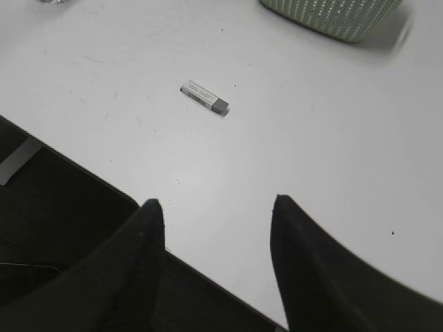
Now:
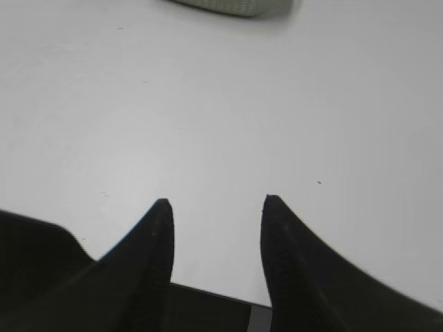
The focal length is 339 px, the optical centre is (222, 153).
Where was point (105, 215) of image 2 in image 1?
[174, 201]
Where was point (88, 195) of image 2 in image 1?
[162, 179]
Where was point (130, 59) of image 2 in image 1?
[226, 62]
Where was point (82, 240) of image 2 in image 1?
hidden
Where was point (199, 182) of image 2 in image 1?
[267, 193]
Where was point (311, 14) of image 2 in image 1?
[416, 52]
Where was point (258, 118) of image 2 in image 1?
[339, 145]
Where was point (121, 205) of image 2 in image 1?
[190, 195]
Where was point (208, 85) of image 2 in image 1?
[295, 101]
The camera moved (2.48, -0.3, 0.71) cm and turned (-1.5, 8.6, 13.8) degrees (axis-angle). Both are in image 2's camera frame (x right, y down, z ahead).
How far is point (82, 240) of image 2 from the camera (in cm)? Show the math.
Match in image 1: hidden, so can't triangulate
Estimated depth ≈ 31.8 cm
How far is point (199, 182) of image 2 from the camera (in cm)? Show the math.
Match in image 1: (267, 193)
Lens distortion: small
Corrected for the turn = (267, 193) rotated by (1.5, -8.6, -13.8) degrees = (223, 178)
Shift in x = 223 - 199 = 24 px
Pixels from centre = 223 - 222 = 1 px
Depth = (focal length · move right - pixels from centre · move ahead) / shift = (339 · 2.48 - 1 · 0.71) / 24 = (840.72 - 0.71) / 24 = 840.01 / 24 = 35.0 cm
